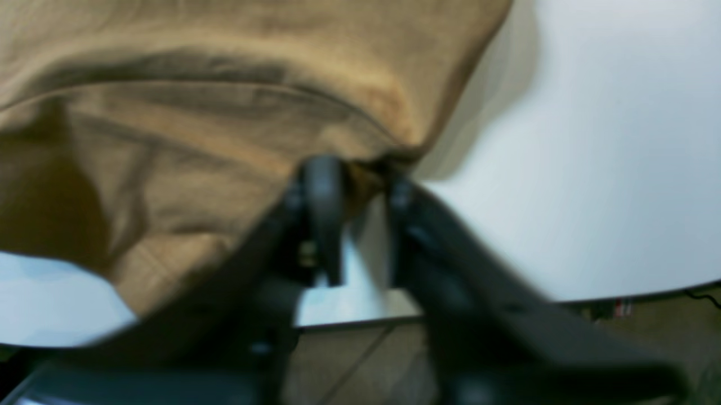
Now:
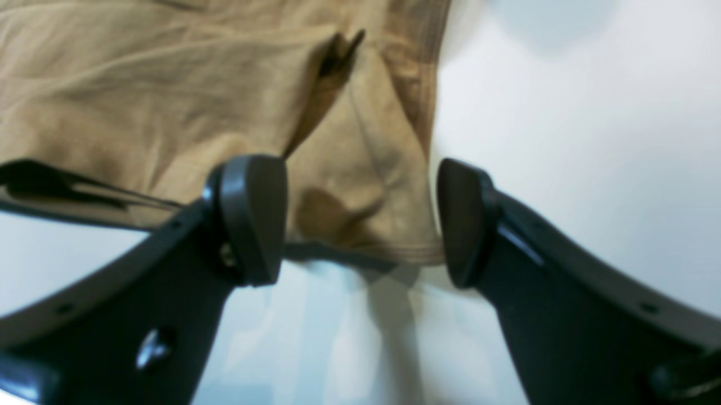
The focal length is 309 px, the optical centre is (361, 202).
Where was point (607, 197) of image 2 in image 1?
out of view
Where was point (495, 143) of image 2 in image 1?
out of view
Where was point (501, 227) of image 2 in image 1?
on the gripper
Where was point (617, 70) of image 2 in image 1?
out of view
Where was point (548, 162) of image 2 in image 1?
out of view
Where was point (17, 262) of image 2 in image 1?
out of view
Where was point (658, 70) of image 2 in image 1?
out of view
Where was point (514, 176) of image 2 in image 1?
out of view
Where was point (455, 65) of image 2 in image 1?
out of view
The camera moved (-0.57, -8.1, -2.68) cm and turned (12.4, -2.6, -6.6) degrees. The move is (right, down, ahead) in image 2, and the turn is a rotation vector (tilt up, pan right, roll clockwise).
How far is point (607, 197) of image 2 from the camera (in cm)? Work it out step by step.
Same point in image 1: out of view, so can't triangulate
Depth ≈ 15.0 cm
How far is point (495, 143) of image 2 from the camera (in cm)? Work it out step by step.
Same point in image 1: out of view, so can't triangulate
Depth ≈ 15.1 cm
